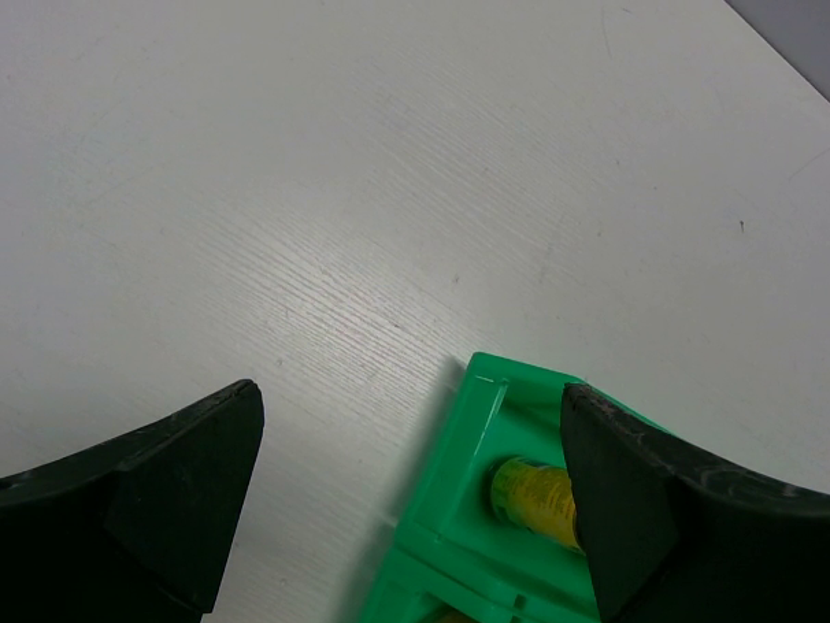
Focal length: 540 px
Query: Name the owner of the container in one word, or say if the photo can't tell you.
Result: Unknown
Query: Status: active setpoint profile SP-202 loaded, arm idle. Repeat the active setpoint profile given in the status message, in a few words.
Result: SP-202
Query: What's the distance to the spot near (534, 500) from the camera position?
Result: 28.9 cm
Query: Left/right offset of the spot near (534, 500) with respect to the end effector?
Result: Right: 6.3 cm
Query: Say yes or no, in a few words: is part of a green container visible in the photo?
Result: Yes, it is.
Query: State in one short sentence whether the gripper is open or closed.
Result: The gripper is open.
